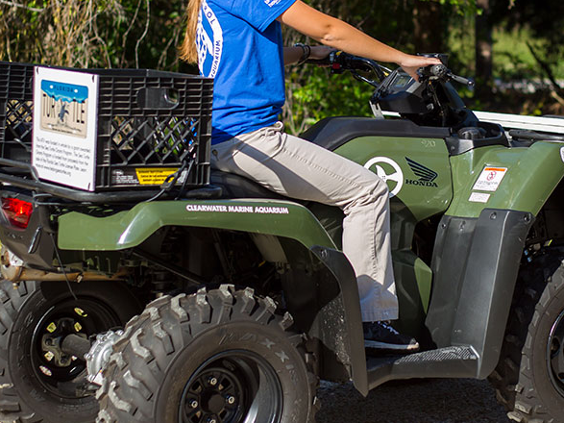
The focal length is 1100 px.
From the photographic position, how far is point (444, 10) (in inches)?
589

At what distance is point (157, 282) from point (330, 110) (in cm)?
691

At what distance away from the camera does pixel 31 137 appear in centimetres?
416

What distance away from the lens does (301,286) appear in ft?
13.5

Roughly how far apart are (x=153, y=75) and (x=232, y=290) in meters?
0.82

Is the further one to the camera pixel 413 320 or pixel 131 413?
pixel 413 320

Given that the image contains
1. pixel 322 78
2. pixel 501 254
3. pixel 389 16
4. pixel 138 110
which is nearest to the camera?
pixel 138 110

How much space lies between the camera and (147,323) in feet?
12.3

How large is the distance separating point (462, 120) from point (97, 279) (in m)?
1.67

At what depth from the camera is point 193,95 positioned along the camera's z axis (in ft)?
11.7

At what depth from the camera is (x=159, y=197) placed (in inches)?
143

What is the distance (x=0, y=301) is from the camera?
444 cm

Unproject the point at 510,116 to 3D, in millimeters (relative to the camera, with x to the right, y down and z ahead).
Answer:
(1029, -426, 4878)

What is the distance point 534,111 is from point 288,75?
4886mm

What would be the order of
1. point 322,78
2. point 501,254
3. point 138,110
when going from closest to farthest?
point 138,110 → point 501,254 → point 322,78

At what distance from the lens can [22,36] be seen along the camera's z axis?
9483 millimetres

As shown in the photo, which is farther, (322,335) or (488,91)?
(488,91)

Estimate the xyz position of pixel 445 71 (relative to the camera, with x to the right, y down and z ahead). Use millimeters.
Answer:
(644, -552, 4287)

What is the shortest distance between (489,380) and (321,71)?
662 centimetres

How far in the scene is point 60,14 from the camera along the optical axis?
30.0 ft

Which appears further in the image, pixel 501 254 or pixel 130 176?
pixel 501 254

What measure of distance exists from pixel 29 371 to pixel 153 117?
1.46 meters

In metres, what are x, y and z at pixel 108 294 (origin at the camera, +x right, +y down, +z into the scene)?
(-0.71, 0.34, 4.59)
